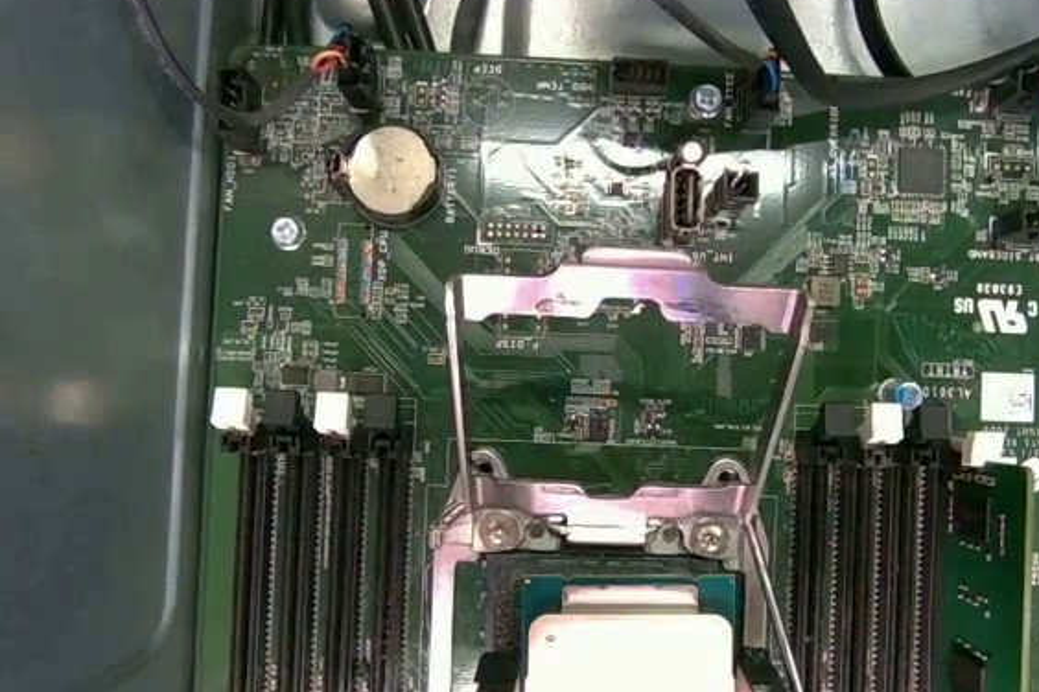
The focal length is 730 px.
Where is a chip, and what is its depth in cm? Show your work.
Position in the image: (918, 162)
Edges: (898, 171), (944, 171)
Span in the image = 944 - 898 = 46 px
Real span ≈ 1.1 cm
Depth = focal length * real span / span in the image = 730 * 1.1 / 46 = 17.5 cm
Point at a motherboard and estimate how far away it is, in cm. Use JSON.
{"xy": [940, 282], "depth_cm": 17.1}
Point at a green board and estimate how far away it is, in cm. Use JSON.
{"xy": [870, 218], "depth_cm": 17.1}
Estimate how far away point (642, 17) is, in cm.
18.4
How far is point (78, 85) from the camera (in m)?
0.12
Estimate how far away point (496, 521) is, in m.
0.16
